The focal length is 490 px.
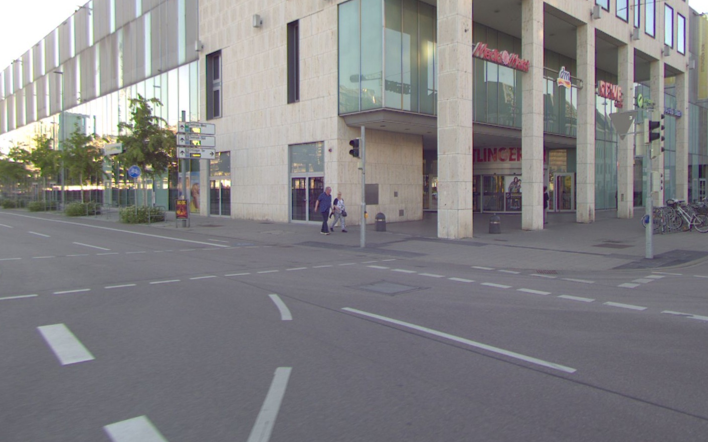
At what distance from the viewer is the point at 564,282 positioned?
883 cm

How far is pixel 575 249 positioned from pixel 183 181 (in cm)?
2397

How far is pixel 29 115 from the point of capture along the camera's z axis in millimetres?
55722

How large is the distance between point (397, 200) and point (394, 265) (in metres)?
13.1

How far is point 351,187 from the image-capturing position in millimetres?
21224

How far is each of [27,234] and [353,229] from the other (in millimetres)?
11752

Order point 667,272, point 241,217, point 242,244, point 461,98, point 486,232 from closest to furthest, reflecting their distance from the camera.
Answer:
point 667,272, point 242,244, point 461,98, point 486,232, point 241,217

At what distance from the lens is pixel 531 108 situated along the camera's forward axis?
789 inches

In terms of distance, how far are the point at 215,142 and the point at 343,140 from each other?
9.85 metres

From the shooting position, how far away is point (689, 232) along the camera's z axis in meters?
18.2

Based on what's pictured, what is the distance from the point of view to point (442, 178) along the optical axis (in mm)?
17169

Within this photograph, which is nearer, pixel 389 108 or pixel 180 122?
pixel 389 108

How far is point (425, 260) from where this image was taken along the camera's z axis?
458 inches

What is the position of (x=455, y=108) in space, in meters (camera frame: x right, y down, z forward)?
(3.42, -3.66, 16.64)

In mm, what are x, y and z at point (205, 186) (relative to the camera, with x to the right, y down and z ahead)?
(-8619, -1950, 28320)

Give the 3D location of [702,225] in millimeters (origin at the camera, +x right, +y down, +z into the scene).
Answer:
(13207, 161, 19221)

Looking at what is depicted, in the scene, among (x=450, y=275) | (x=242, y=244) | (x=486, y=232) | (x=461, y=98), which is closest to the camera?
(x=450, y=275)

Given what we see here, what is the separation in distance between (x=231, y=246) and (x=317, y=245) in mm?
2591

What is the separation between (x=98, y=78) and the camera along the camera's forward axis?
131 ft

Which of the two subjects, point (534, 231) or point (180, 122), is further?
point (180, 122)

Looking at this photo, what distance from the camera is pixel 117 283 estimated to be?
796 centimetres

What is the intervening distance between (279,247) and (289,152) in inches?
362

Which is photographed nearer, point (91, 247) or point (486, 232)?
point (91, 247)
